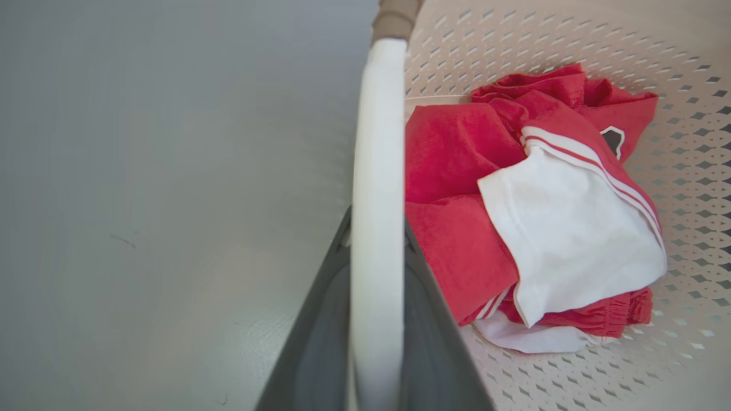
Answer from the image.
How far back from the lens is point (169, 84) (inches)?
6.8 inches or so.

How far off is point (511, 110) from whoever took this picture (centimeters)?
Maybe 16.7 centimeters.

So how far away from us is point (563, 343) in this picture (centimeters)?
Close to 18.5 centimeters.

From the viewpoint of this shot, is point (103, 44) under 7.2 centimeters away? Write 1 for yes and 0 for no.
0

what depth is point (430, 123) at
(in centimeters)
It's roughly 15.9 centimeters from the lens.

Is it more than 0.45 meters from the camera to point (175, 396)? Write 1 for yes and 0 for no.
0

